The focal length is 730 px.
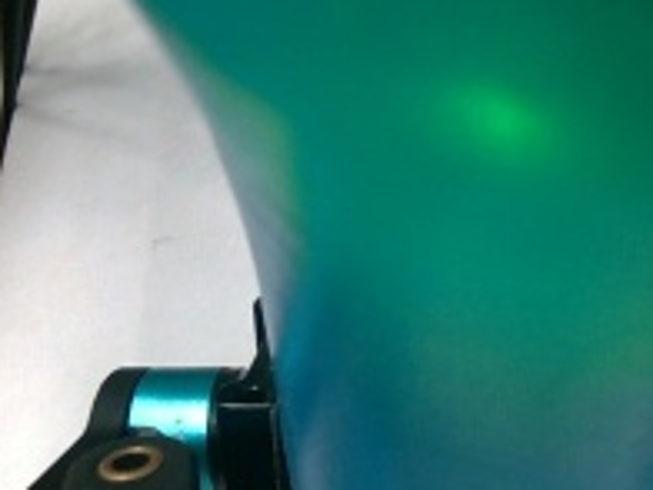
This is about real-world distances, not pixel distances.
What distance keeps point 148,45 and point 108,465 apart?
0.317 metres

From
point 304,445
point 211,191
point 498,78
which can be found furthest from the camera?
point 211,191

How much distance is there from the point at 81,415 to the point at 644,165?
0.202m

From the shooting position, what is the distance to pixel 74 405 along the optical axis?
8.61 inches

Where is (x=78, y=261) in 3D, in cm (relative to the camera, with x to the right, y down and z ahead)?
(-8.4, 0.6, 26.1)

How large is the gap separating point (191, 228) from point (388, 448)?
0.701 feet

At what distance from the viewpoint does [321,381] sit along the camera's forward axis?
6.3cm

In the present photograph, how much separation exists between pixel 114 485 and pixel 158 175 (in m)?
0.231

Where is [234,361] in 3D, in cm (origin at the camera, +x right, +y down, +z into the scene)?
(-2.7, 3.5, 22.2)

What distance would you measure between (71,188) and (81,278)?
5.0 cm

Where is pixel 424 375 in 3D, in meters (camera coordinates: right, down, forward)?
(0.008, 0.010, 0.055)

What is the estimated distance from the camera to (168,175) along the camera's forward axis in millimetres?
289

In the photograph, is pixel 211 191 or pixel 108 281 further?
pixel 211 191

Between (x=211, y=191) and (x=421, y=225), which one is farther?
(x=211, y=191)

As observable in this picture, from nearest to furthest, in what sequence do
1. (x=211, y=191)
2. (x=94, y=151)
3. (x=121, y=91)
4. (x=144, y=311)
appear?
(x=144, y=311)
(x=211, y=191)
(x=94, y=151)
(x=121, y=91)

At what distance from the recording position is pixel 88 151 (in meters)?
0.305

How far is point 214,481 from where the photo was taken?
83mm

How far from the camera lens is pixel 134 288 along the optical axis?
24.9cm

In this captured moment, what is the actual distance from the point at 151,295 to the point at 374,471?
19.3 centimetres

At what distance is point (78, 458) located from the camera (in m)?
0.074

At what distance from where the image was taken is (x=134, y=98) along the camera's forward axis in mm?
328

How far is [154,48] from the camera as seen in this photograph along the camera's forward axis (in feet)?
1.170

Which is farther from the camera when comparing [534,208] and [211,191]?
[211,191]
